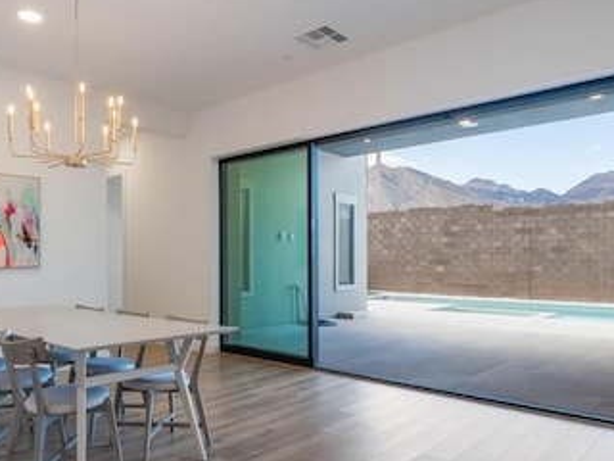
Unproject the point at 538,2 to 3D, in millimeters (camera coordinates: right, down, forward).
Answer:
(1655, -1632, 4027)

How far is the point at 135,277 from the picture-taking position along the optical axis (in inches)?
293

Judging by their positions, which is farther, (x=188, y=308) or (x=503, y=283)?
(x=503, y=283)

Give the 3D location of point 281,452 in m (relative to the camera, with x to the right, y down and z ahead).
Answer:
(-0.17, 1.36, 2.96)

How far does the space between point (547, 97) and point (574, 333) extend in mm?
5126

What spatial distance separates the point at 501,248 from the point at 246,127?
8.01 m

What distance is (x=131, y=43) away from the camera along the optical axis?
14.6ft

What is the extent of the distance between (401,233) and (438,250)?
1040mm

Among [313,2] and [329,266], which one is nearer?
[313,2]

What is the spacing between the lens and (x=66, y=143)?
17.2 feet

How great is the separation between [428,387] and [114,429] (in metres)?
2.97

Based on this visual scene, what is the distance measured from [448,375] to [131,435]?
3.17 meters

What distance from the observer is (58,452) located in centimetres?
279

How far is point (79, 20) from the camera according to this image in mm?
4006

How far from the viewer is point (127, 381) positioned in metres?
2.83

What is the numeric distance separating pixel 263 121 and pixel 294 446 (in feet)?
12.4

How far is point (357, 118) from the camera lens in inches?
197

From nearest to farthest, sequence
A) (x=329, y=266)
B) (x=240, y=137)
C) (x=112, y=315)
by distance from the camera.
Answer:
(x=112, y=315)
(x=240, y=137)
(x=329, y=266)

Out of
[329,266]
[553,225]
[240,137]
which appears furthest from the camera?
[553,225]

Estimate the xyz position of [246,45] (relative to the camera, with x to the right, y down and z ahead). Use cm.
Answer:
(-57, -163, 465)

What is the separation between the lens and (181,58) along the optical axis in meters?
4.85

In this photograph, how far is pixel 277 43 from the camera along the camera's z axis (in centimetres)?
463

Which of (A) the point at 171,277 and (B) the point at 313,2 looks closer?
(B) the point at 313,2
